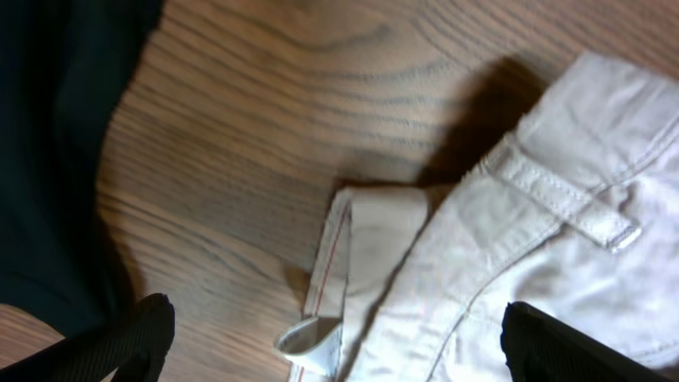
Your fingertips get to the black garment seen at (71, 40) if you move the hand 0.100 meters to the left, 0.067 meters up and 0.069 meters forward.
